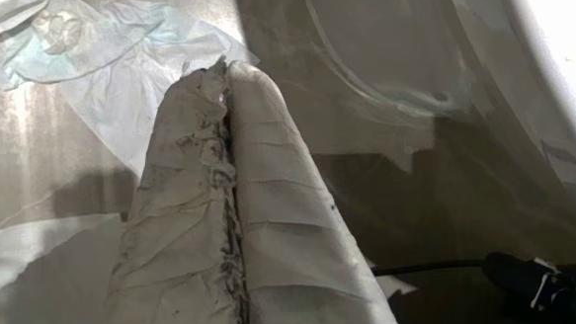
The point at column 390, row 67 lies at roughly sixty-nine centimetres from the camera.
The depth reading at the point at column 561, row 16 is twenty-five centimetres.
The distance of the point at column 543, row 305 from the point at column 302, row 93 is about twenty-nine centimetres.
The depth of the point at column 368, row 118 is seventy centimetres.
